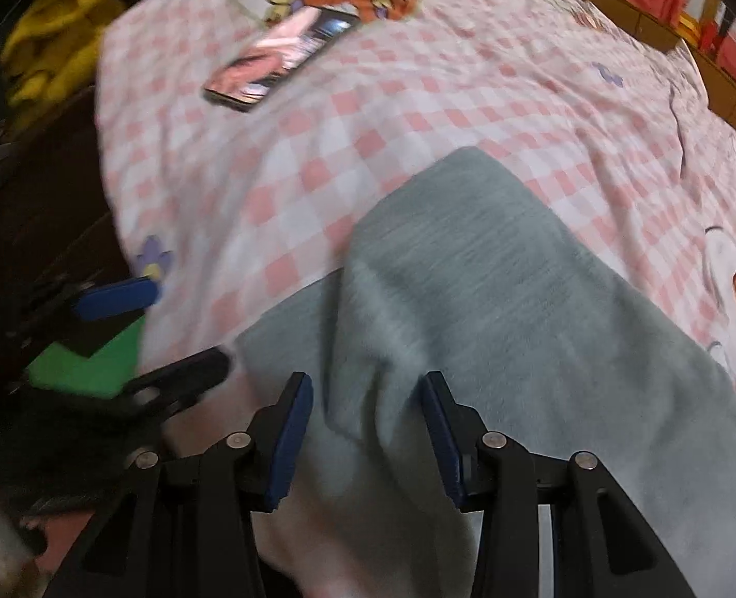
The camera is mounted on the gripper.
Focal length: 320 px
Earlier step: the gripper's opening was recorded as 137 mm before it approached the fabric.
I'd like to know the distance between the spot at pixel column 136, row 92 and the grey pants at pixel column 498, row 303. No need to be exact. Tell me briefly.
Straight line: 362mm.

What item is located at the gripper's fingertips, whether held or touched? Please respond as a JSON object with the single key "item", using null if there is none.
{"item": "grey cloth"}

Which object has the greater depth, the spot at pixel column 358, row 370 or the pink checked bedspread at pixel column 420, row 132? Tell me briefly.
The pink checked bedspread at pixel column 420, row 132 is the farther one.

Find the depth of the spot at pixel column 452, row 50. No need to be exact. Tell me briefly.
The depth is 242mm.

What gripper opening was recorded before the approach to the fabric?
The recorded gripper opening was 137 mm.

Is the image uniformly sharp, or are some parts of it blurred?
Some parts of the image are blurred, notably the dark mechanical parts at the left.

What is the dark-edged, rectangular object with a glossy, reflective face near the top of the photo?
It appears to be a smartphone.

